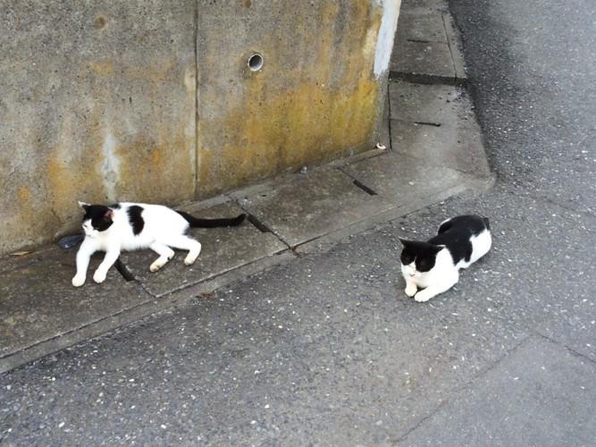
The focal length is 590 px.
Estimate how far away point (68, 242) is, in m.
3.777
